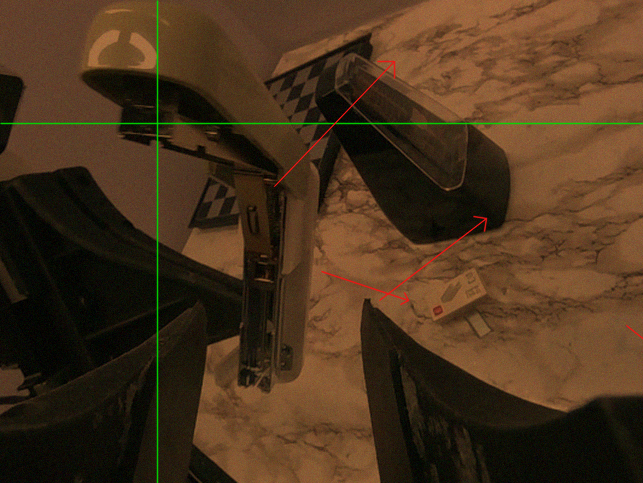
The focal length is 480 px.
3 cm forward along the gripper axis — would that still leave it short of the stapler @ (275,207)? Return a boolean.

True

